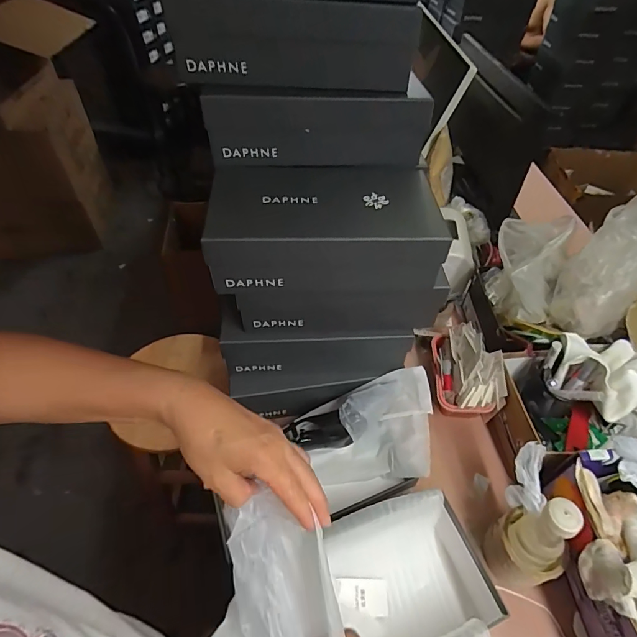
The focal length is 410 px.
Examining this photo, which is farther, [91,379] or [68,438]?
[68,438]

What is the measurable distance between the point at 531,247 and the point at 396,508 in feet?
1.73

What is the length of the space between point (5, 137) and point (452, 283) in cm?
153.3

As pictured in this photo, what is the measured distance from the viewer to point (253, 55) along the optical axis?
55.6 cm

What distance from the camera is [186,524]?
117.9 centimetres

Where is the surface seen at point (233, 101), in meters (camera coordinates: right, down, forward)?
(-0.104, -0.272, 0.513)

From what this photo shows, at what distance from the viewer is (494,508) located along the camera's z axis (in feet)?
2.12

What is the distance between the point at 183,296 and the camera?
2011 millimetres

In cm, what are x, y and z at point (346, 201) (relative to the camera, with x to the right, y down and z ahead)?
(3.9, -15.7, 54.2)

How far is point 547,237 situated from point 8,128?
1649mm

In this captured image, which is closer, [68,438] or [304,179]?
[304,179]

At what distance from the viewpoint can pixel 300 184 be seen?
54.8cm

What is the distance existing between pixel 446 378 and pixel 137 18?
2.14m

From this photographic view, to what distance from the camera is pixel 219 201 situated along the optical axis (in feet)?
1.80

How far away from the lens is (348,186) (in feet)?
1.82

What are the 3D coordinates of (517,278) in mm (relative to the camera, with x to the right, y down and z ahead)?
(352, -70, 697)

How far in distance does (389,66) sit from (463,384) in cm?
51.1

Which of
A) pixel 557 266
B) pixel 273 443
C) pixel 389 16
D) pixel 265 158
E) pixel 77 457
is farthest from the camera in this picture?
pixel 77 457

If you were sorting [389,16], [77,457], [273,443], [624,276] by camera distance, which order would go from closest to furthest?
1. [273,443]
2. [389,16]
3. [624,276]
4. [77,457]

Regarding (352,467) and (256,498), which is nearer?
(256,498)

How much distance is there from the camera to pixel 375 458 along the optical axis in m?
0.68

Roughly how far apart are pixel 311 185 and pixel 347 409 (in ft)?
1.12

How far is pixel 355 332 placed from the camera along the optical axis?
636mm
